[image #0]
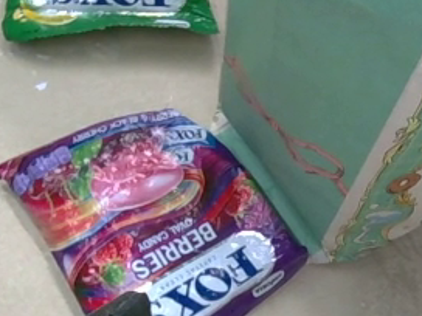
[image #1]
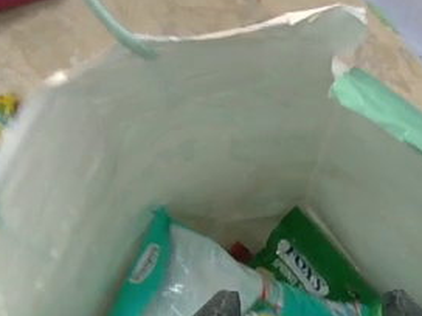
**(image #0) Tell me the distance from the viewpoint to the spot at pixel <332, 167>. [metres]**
0.287 meters

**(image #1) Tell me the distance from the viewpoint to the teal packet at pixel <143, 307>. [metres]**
0.278 meters

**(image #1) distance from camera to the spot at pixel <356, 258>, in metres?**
0.365 meters

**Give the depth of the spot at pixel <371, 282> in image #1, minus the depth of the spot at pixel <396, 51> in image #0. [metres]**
0.162 meters

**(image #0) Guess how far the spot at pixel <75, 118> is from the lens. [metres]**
0.418 meters

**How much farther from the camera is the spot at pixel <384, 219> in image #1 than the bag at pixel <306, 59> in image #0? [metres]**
0.065 meters

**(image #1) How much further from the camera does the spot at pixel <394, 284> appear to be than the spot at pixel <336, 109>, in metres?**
0.091 meters

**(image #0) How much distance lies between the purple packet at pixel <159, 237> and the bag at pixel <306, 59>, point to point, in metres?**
0.151 meters

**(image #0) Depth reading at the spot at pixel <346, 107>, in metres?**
0.245 meters

